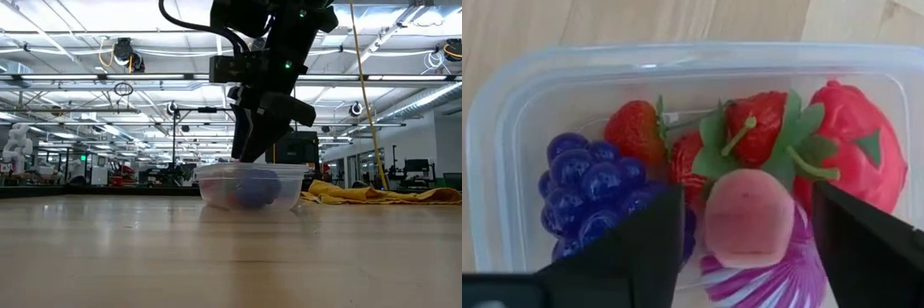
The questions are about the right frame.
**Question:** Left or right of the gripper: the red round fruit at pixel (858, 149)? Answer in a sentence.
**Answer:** I'd say right.

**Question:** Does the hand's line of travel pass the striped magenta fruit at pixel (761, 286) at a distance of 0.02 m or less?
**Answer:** No

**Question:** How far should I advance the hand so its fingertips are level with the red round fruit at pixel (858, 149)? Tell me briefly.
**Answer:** 0.033 m more.

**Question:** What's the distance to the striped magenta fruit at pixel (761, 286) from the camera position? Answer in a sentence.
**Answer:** The striped magenta fruit at pixel (761, 286) sits about 0.126 m away.

